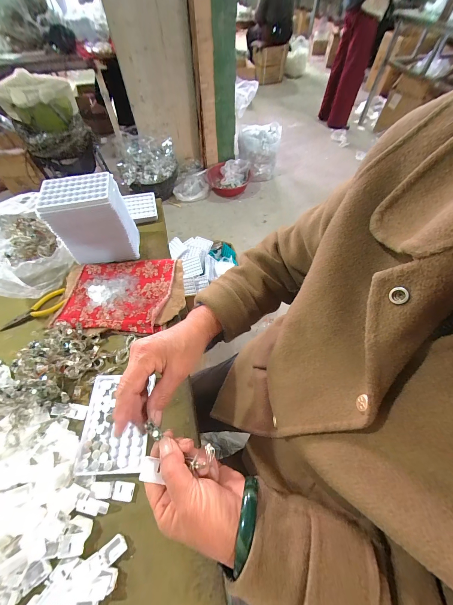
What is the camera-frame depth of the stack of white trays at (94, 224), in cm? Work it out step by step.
Edges: (40, 218), (132, 218)
Physical size across the view ≈ 18.6 cm
Size in the image = 132 - 40 = 92 px
Focal length ≈ 230 px
Depth = focal length * physical size / size in the image = 230 * 18.6 / 92 = 46.5 cm
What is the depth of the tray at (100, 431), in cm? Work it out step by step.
Edges: (119, 374), (96, 475)
Physical size across the view ≈ 15.3 cm
Size in the image = sqrt((119 - 96)^2 + (475 - 374)^2) = 104 px
Depth = focal length * physical size / size in the image = 230 * 15.3 / 104 = 33.8 cm
